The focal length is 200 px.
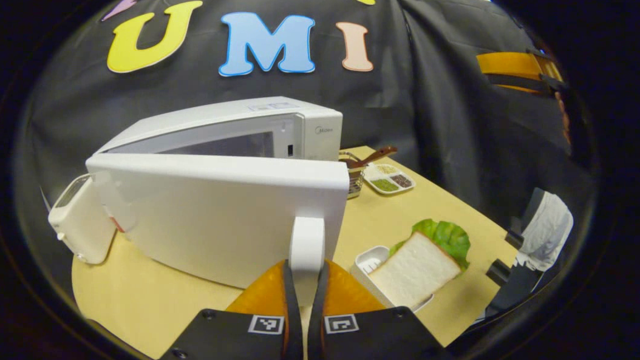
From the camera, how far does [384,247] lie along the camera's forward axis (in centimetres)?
34.0

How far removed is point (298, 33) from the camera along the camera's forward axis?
1.719ft

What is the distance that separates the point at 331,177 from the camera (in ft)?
0.430

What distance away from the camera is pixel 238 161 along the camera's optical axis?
13.7 centimetres

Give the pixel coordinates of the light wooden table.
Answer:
(160, 300)

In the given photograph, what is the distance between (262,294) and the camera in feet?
0.283

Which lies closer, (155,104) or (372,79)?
(155,104)

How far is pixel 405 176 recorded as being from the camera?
63.8 cm

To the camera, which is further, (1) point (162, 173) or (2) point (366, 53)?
(2) point (366, 53)

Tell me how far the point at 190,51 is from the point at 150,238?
24.17 inches

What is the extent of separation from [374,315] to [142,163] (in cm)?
21.2

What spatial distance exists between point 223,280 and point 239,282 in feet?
0.090

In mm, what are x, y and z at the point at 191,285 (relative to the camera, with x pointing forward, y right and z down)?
(247, -229, 225)

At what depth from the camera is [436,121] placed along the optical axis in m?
0.824

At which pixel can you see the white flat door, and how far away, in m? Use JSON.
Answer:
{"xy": [219, 214], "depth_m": 0.145}

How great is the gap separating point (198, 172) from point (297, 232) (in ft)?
0.291

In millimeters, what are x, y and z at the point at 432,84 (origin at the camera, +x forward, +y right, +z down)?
(761, 591, -549)

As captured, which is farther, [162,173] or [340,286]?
[162,173]

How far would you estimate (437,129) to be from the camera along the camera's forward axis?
836 millimetres

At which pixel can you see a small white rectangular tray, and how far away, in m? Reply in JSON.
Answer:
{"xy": [368, 257], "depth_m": 0.344}
